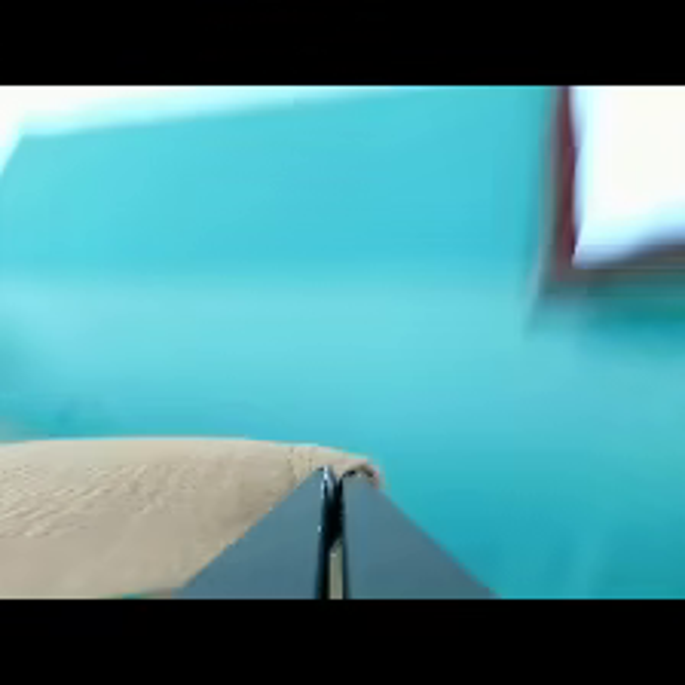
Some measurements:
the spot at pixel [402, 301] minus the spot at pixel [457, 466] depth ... 9.7 cm
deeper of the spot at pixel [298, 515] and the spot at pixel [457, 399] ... the spot at pixel [457, 399]
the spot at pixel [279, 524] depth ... 13.3 cm
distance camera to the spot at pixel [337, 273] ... 71.4 cm
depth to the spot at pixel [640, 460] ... 52.5 cm
